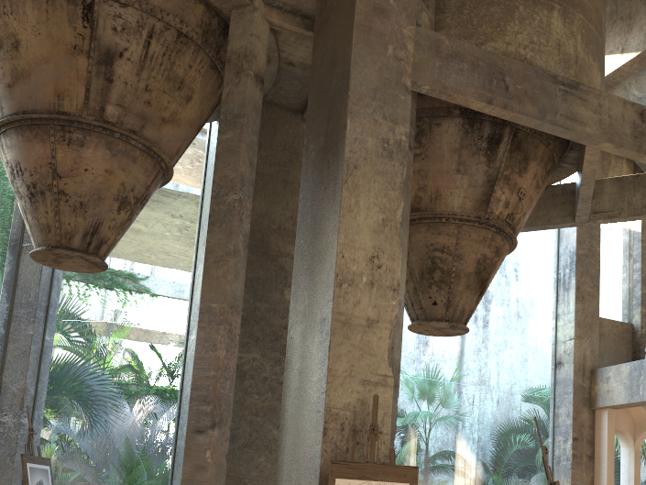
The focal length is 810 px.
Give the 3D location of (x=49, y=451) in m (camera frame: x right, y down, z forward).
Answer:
(-13.54, 10.26, 39.16)

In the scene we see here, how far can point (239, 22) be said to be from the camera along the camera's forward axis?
9.03 meters

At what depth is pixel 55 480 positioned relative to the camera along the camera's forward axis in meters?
35.7

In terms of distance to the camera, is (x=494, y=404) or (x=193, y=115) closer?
(x=193, y=115)

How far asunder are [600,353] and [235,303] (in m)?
8.90

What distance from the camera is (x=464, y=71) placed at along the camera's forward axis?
30.1 ft

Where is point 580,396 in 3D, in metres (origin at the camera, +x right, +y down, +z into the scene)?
(4.59, 2.72, 13.98)

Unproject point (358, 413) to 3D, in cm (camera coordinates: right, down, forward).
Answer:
(30, 143, 662)

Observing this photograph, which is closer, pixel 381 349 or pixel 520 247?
pixel 381 349

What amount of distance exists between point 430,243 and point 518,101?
6.63 ft

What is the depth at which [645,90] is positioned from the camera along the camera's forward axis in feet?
49.2

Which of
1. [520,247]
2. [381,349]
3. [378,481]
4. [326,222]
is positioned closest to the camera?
[378,481]

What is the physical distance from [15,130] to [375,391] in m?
4.79

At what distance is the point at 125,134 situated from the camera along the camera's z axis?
28.9 ft

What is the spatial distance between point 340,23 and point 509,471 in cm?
5038

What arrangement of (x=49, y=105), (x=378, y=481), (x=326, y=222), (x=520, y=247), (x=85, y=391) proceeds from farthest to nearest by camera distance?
(x=520, y=247)
(x=85, y=391)
(x=49, y=105)
(x=326, y=222)
(x=378, y=481)

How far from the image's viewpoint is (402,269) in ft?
29.4

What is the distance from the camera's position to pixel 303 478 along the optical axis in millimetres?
6641

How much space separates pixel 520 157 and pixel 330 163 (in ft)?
12.1

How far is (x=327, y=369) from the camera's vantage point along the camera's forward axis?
664 cm

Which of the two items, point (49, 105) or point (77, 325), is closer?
point (49, 105)

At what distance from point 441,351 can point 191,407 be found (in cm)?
4898

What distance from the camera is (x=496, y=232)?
10.4 metres
